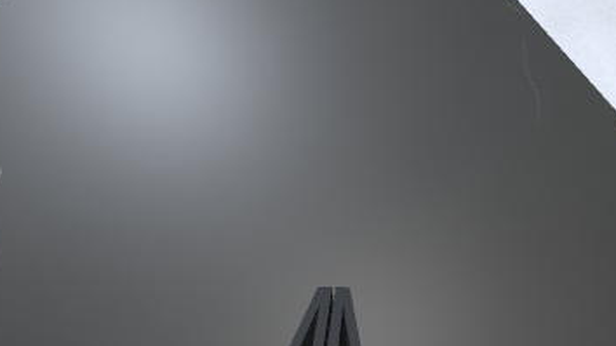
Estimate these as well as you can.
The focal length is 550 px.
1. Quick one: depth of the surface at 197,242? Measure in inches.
4.9 inches.
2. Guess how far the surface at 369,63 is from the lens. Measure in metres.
0.132 metres.
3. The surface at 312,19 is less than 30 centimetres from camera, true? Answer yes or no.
Yes.
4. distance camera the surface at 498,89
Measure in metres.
0.127 metres.
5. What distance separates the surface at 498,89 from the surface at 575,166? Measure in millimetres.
25 millimetres.
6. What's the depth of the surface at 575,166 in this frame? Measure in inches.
4.7 inches.
